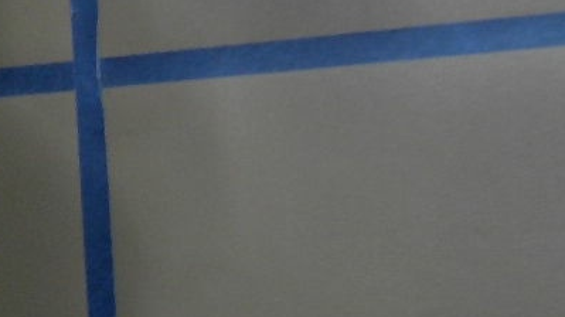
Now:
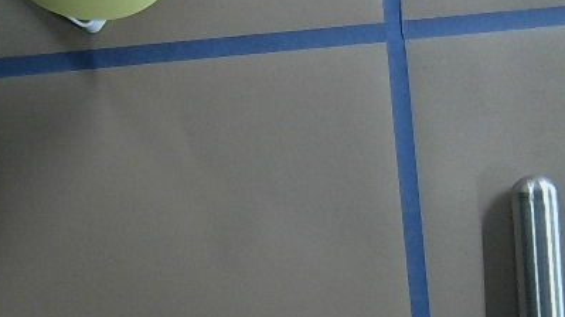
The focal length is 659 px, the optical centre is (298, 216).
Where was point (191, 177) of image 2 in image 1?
out of view
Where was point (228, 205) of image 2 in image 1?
out of view
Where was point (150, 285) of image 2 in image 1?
out of view
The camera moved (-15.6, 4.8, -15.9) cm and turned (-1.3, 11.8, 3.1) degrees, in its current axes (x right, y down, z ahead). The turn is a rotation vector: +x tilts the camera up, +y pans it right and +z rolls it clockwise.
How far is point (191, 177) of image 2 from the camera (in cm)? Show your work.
In image 1: out of view, so can't triangulate
Estimated depth ≈ 34.2 cm
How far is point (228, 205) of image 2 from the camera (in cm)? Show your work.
In image 1: out of view, so can't triangulate
Estimated depth ≈ 34.3 cm
